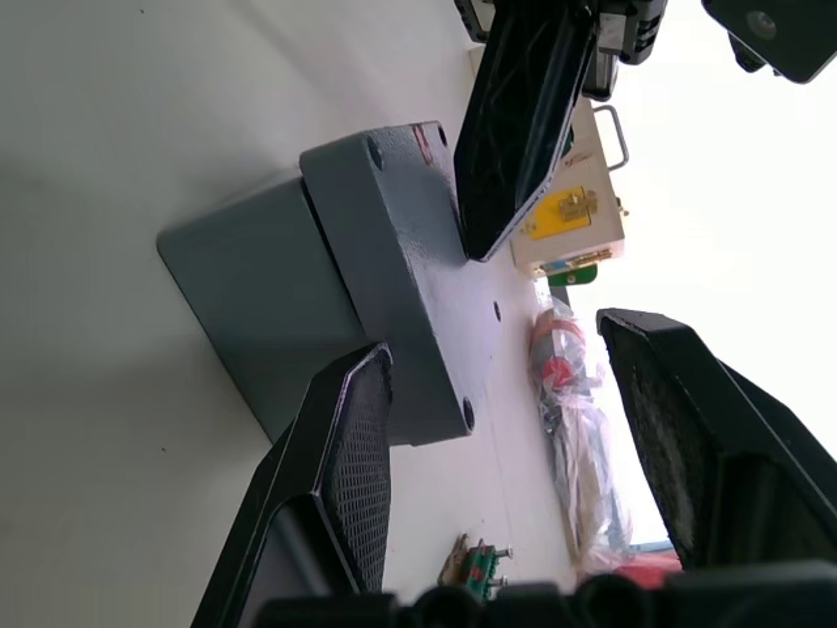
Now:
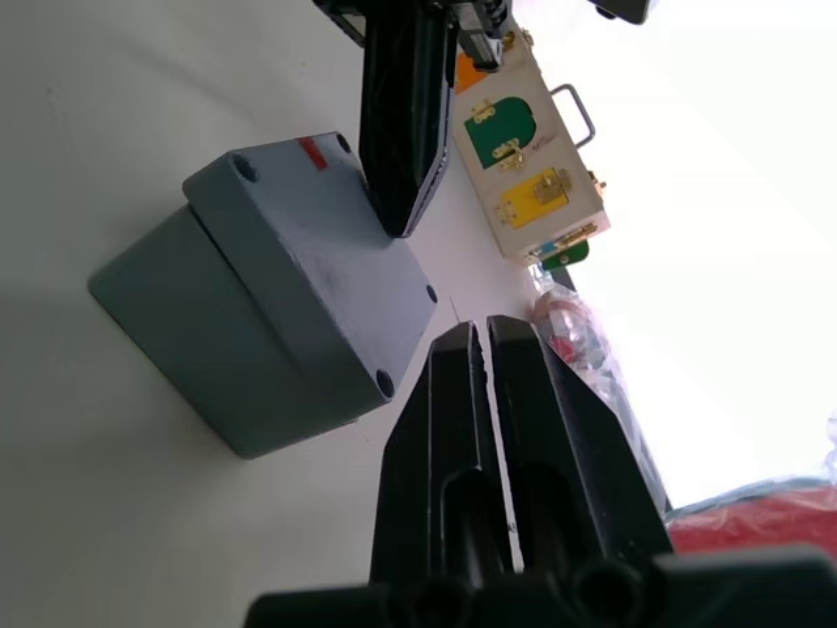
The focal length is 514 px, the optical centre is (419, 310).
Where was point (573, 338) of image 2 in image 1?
[571, 360]
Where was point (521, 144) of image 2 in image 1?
hidden
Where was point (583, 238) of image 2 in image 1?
[595, 262]
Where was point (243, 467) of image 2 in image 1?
hidden
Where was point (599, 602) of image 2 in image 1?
on the gripper
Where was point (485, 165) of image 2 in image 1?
hidden
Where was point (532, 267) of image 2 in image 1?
[539, 281]
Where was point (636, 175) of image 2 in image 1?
[651, 209]
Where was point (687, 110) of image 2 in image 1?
[714, 155]
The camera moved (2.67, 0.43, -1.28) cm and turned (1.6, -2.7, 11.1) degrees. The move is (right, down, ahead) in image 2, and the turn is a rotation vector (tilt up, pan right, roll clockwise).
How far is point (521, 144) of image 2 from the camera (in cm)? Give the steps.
Same point in image 1: hidden, so can't triangulate
Estimated depth ≈ 56.2 cm
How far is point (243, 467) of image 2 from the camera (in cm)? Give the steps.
Same point in image 1: hidden, so can't triangulate
Estimated depth ≈ 13.5 cm
